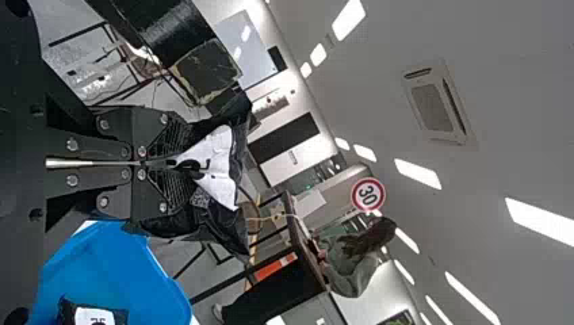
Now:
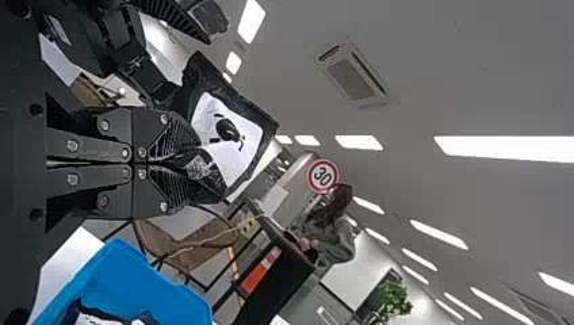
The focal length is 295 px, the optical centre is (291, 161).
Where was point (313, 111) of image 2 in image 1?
[380, 126]
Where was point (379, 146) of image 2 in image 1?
[438, 185]
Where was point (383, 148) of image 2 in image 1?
[442, 188]
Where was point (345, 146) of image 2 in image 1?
[402, 173]
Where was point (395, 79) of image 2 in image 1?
[483, 121]
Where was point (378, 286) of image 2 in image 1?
[386, 322]
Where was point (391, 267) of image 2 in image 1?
[408, 309]
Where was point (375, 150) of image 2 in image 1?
[433, 188]
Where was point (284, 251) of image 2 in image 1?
[301, 261]
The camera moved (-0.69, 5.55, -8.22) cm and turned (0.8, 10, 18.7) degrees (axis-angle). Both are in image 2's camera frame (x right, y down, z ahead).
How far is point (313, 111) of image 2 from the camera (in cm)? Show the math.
Match in image 1: (380, 126)
Lens distortion: small
With the camera's turn undone = (380, 126) rotated by (-0.8, -10, -18.7) degrees = (312, 114)
Disparity in y = 114 - 111 = 3 px, too small to triangulate
Estimated depth ≈ 482.9 cm
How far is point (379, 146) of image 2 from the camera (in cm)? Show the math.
Match in image 1: (438, 185)
Lens distortion: small
With the camera's turn undone = (438, 185) rotated by (-0.8, -10, -18.7) degrees = (380, 150)
Disparity in y = 150 - 146 = 4 px, too small to triangulate
Estimated depth ≈ 412.2 cm
